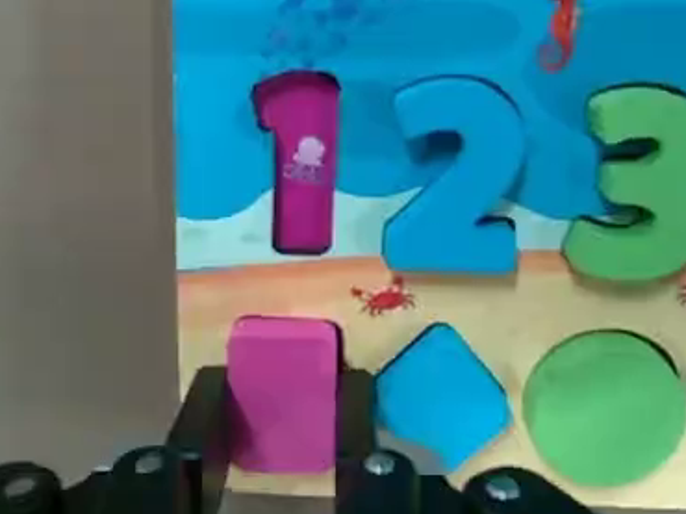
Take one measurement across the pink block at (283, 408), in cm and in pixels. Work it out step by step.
True size ~ 3.4 cm
Endpoints: (283, 318), (283, 474)
Size in the image = 474 - 318 = 156 px
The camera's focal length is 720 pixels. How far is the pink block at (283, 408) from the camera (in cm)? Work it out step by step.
Distance = focal length * true size / size in the image = 720 * 3.4 / 156 = 15.7 cm
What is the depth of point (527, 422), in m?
0.155
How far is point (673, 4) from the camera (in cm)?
13.7
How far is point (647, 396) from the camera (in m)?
0.151
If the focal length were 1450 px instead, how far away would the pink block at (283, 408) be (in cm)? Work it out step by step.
Distance = focal length * true size / size in the image = 1450 * 3.4 / 156 = 31.6 cm
